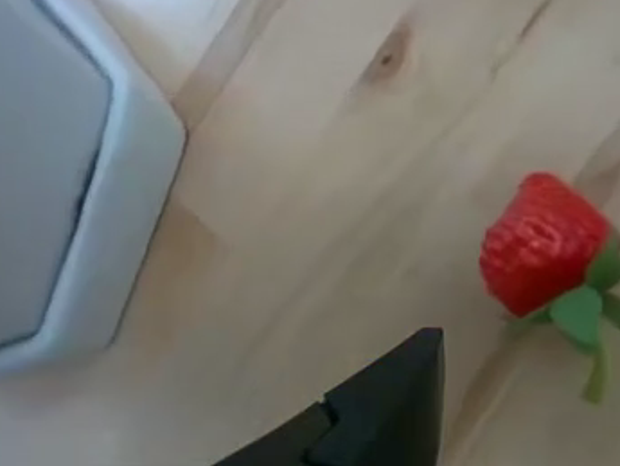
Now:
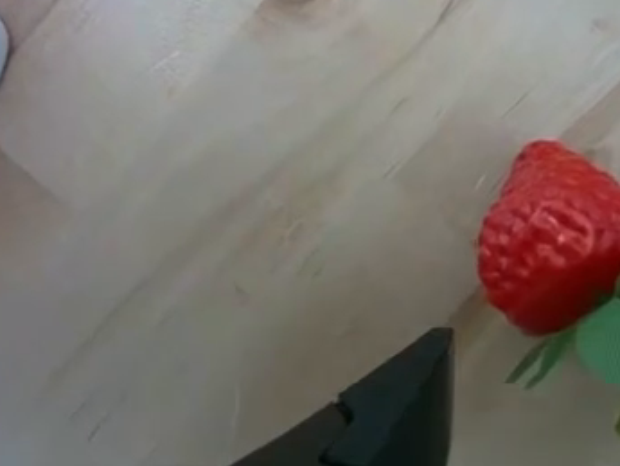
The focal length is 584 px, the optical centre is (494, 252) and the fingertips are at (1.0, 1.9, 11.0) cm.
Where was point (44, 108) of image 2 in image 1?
[212, 174]
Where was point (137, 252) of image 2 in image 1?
[281, 276]
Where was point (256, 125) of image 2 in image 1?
[359, 172]
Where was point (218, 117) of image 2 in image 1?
[332, 169]
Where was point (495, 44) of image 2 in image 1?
[535, 89]
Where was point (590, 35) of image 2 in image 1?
[610, 70]
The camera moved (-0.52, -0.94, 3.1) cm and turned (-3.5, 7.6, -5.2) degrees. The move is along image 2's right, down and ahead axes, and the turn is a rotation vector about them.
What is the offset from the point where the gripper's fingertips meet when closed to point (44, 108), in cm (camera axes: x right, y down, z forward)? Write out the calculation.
Match in image 1: (212, 174)
Lens distortion: small
With the camera's turn undone = (212, 174) rotated by (3.5, -7.6, 5.2) degrees = (116, 98)
Shift in x = 116 - 44 = 72 px
Pixels from centre = 116 - 494 = -378 px
Depth = (focal length · move right - pixels from centre · move ahead) / shift = (584 · (-0.52) - (-378) · 3.1) / 72 = (-303.68 - (-1171.8)) / 72 = 868.12 / 72 = 12.1 cm
Right of the camera ≈ -9.5 cm
Down from the camera ≈ -3.0 cm
From the fingertips = (right, down, depth) - fingertips = (-9.5, -3.0, 12.1) - (1.0, 1.9, 11.0) = (-10.5, -4.9, 1.1) cm
Would the fingertips close on that exact spot? no
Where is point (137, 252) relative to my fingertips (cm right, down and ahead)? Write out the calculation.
Match in image 1: (281, 276)
Lens distortion: too large to triangulate
Estimated depth ≈ 11.6 cm
Right of the camera = (x - centre x) · depth / focal length = (137 - 494) · 11.6 / 584 = -7.1 cm
Down from the camera = (y - centre y) · depth / focal length = (252 - 252) · 11.6 / 584 = 0.0 cm
From the fingertips = (right, down, depth) - fingertips = (-7.1, 0.0, 11.6) - (1.0, 1.9, 11.0) = (-8.1, -1.9, 0.6) cm
Would the fingertips close on that exact spot? no
